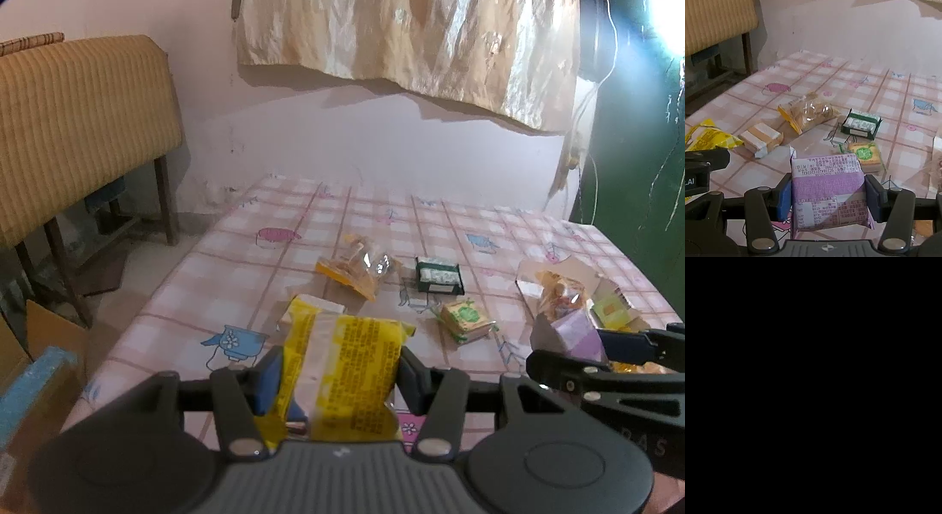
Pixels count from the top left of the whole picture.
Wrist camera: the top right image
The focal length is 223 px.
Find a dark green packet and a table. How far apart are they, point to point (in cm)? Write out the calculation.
Dark green packet: pixel (861, 123), depth: about 35.5 cm
Table: pixel (933, 102), depth: about 46.8 cm
Difference in the image plane: about 19.2 cm
Depth difference = 46.8 - 35.5 = 11.3 cm
Distance = sqrt(difference in the image plane^2 + depth difference^2) = sqrt(19.2^2 + 11.3^2) = 22.3 cm
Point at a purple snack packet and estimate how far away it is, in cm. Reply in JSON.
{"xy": [828, 190], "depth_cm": 11.7}
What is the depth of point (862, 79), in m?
0.55
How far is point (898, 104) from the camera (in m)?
0.46
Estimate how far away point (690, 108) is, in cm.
110.7
